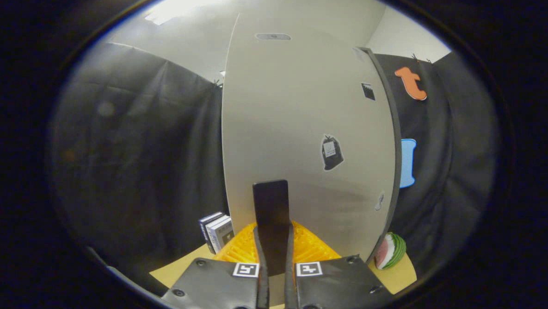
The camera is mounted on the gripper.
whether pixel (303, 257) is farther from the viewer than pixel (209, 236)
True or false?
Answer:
False.
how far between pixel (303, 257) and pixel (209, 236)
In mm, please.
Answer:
I get 189 millimeters.
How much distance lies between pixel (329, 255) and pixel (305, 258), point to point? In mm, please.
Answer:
Estimated: 15 millimeters.
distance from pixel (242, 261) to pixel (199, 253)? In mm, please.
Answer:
About 233 millimeters.
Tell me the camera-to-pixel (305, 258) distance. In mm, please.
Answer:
Somewhere near 69 millimeters.
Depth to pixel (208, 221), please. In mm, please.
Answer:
That's 201 millimeters.
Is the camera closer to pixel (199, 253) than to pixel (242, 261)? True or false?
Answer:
False.
